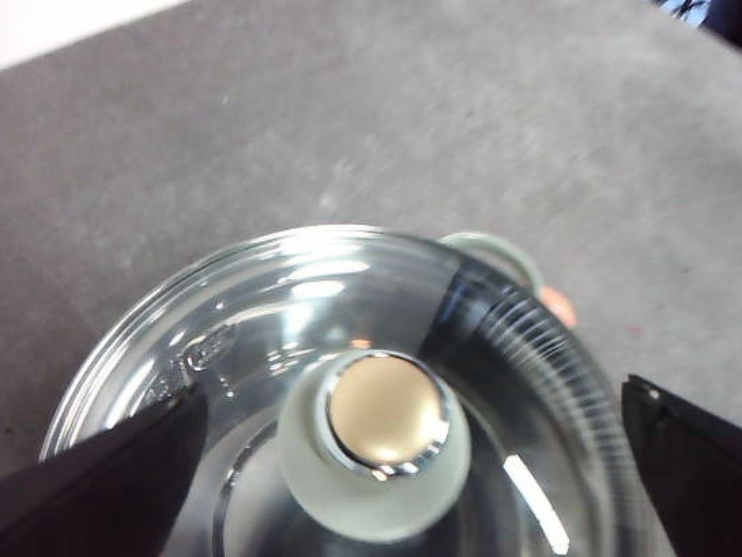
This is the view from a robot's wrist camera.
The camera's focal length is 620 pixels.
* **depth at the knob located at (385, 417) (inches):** 8
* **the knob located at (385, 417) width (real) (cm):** 7
